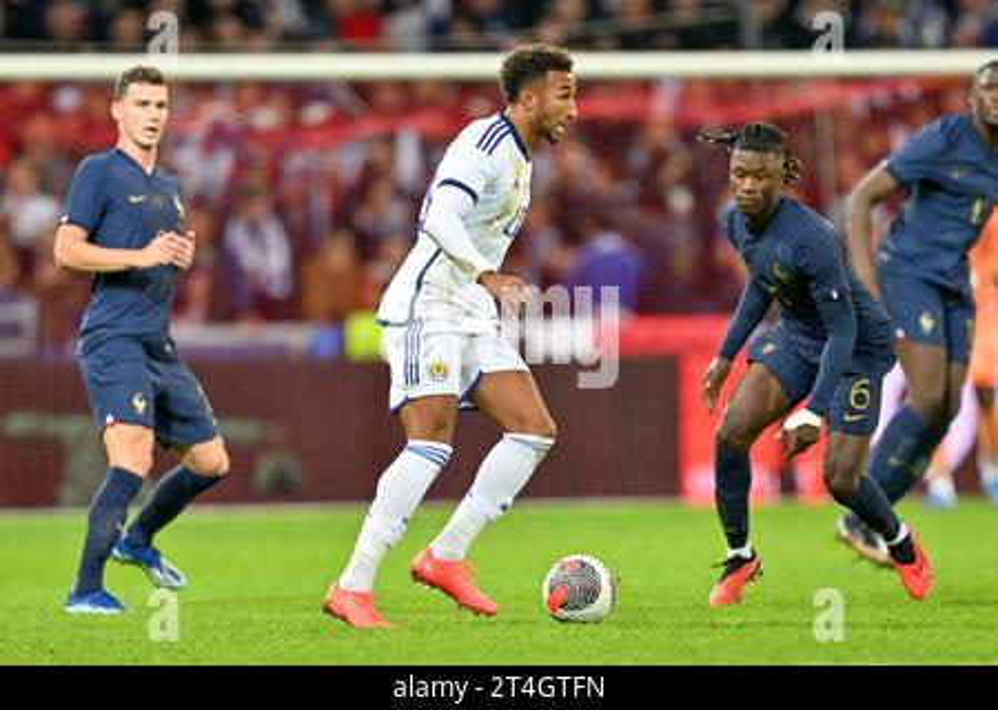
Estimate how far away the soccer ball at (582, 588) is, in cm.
1807.8
